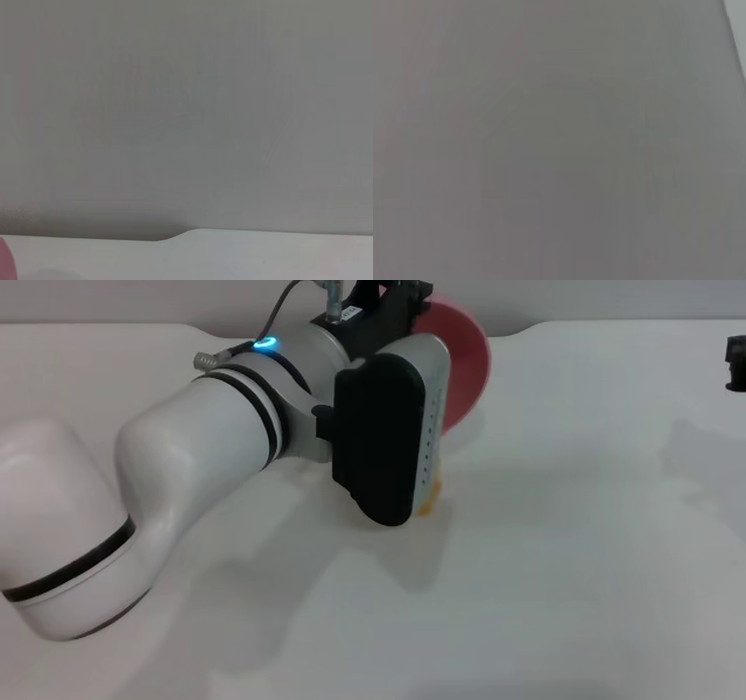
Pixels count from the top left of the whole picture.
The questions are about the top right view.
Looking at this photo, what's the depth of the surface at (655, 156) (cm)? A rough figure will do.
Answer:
Around 46 cm
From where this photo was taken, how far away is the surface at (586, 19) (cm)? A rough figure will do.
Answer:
Around 52 cm
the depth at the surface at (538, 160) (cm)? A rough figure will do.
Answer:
Around 43 cm
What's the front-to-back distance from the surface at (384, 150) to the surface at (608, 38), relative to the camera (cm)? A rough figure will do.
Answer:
Around 11 cm
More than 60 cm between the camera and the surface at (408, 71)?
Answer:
No
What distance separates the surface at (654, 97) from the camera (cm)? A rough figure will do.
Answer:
Around 49 cm
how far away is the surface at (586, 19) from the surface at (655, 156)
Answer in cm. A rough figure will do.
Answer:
Around 14 cm
